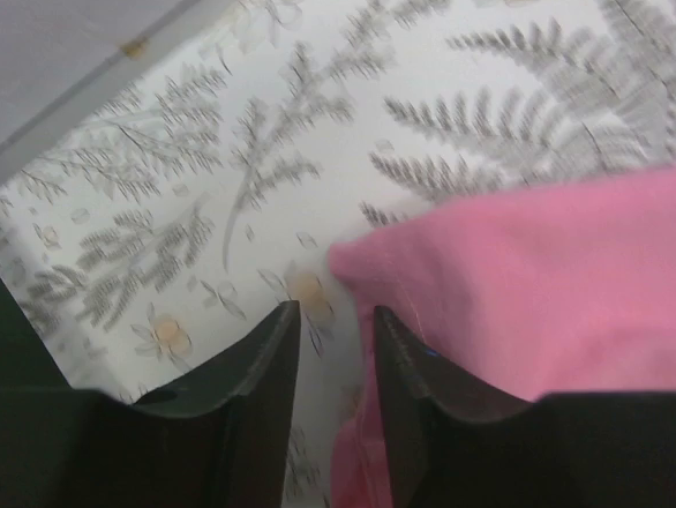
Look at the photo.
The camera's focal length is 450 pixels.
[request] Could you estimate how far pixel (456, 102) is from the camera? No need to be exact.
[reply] 6 inches
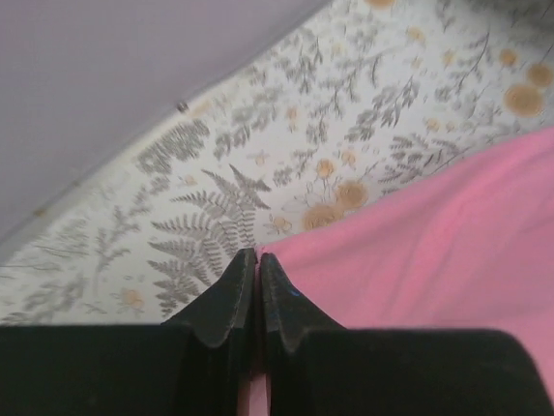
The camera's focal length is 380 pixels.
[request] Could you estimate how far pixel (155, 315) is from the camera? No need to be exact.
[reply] 13 inches
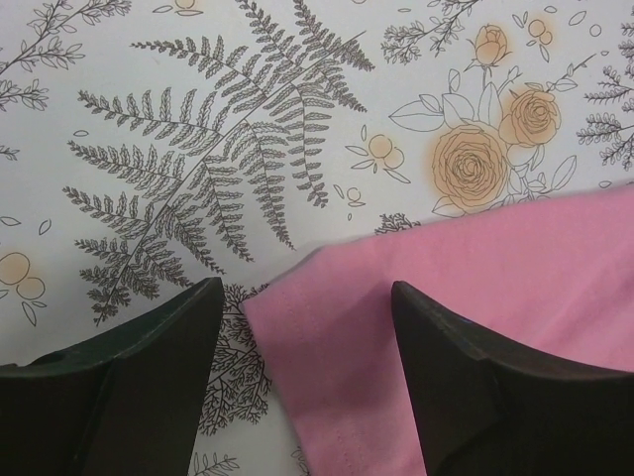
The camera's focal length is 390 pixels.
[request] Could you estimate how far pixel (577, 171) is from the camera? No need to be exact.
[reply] 7 inches
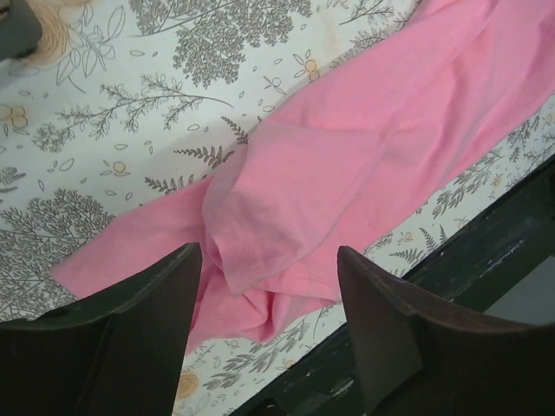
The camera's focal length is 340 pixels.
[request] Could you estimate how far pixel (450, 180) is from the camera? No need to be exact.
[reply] 13 inches
